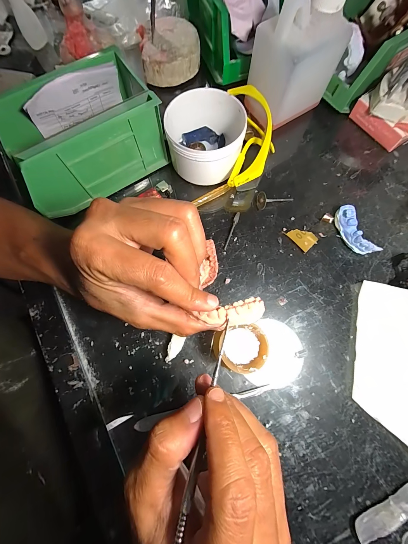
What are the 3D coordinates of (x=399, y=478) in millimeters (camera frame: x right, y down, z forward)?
(183, 193, 222)

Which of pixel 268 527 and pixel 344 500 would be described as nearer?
pixel 268 527

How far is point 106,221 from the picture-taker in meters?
0.136

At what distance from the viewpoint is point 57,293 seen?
10.65 inches

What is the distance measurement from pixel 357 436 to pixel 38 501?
332 mm

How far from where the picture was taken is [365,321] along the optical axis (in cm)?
25.5

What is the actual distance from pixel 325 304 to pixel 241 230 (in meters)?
0.128

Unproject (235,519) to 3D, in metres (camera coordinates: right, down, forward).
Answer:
(0.013, 0.101, 0.097)

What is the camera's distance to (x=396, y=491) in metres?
0.216

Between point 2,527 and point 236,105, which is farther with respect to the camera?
point 236,105

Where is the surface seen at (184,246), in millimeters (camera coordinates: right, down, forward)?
(-11, -15, 136)

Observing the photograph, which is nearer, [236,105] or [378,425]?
[378,425]

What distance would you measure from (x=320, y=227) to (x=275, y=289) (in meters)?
0.101

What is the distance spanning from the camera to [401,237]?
0.939ft

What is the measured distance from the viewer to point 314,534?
210 mm

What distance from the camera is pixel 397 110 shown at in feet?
0.912

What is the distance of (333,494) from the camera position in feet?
0.717

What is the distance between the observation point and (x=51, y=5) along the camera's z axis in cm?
39.0

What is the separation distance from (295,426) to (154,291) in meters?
0.209

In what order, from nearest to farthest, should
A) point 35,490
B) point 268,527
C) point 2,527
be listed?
point 268,527
point 2,527
point 35,490

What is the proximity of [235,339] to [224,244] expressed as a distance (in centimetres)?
11.5

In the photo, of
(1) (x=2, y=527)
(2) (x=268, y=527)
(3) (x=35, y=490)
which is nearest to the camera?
(2) (x=268, y=527)

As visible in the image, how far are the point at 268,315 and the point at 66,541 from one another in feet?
1.030
